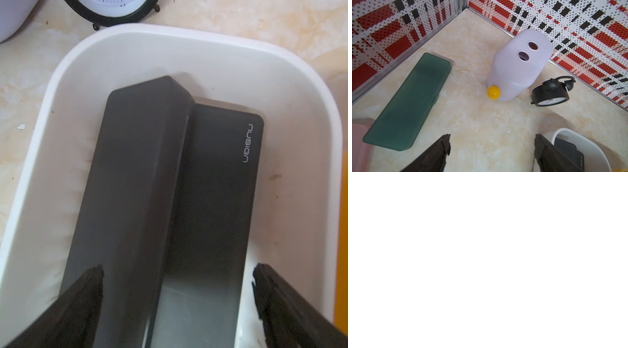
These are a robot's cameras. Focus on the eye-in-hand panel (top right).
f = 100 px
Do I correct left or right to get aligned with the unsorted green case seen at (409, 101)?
left
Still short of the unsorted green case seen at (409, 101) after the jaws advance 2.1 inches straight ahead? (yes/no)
yes
